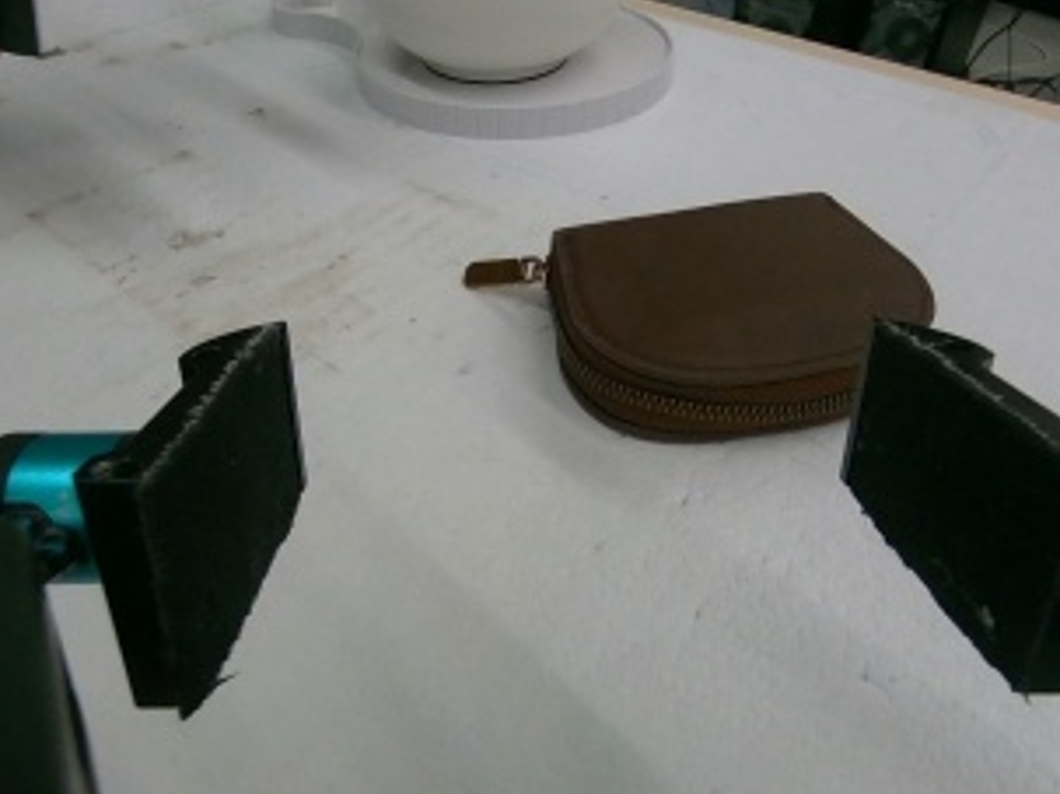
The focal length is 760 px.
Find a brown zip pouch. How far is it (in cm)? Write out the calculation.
Position in the image: (718, 302)
Edges: (556, 345), (927, 292)
Size in the image = √((927 - 556)² + (345 - 292)²) = 375 px
Physical size ≈ 10.6 cm
Depth = focal length · physical size / size in the image = 760 · 10.6 / 375 = 21.5 cm
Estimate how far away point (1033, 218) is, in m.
0.29
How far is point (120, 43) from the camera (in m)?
0.45
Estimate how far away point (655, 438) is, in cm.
21.5
